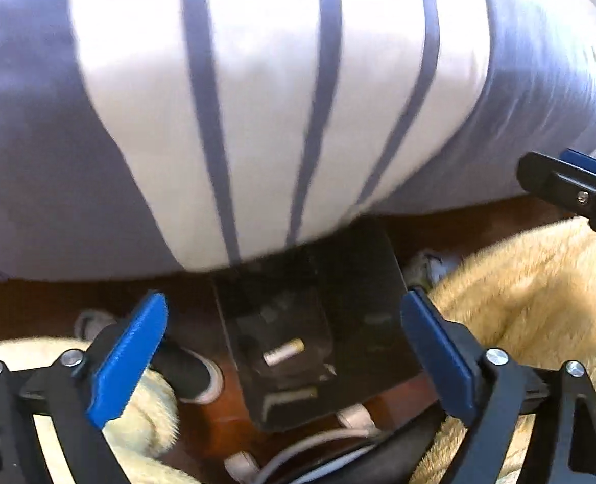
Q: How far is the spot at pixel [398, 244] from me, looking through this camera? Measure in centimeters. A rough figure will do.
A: About 57 centimetres from the camera.
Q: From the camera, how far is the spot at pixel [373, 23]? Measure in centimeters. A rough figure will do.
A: I'd say 11 centimetres.
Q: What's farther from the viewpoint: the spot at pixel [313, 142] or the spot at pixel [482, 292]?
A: Farther: the spot at pixel [482, 292]
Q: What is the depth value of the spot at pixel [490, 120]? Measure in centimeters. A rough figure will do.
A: 18 centimetres, roughly.
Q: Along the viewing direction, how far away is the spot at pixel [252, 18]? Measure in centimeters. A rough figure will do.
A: The camera is 10 centimetres from the spot at pixel [252, 18].
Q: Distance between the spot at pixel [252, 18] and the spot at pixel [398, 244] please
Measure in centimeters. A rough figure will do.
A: My estimate is 52 centimetres.
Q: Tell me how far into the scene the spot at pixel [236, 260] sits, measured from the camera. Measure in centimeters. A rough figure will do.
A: Close to 30 centimetres.
